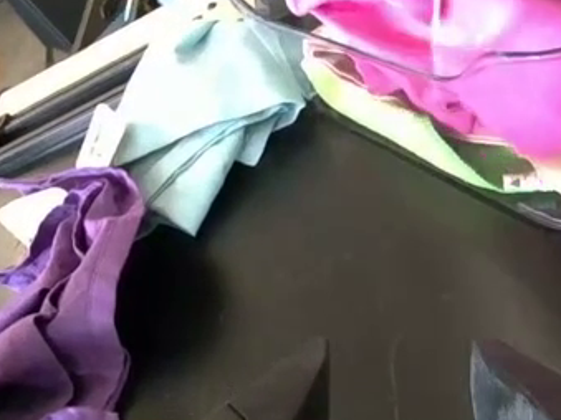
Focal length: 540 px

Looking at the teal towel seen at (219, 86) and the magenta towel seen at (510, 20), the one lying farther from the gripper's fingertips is the teal towel.
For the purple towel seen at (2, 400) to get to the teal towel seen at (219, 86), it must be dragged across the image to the right.
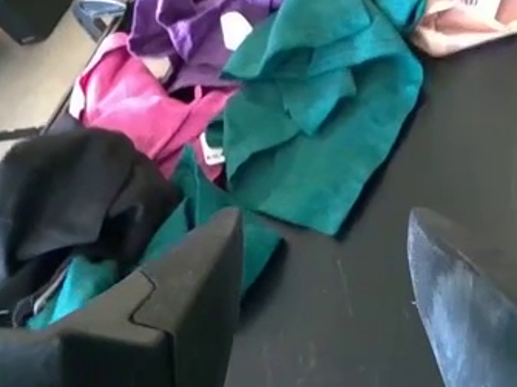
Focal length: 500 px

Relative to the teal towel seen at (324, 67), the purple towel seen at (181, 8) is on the left in the image.
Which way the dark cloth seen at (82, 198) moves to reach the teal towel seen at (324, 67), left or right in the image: right.
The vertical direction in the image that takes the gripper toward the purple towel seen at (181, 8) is up.
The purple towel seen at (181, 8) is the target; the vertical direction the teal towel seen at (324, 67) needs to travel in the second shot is up.
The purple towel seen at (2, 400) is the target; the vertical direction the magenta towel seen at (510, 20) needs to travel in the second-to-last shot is down.
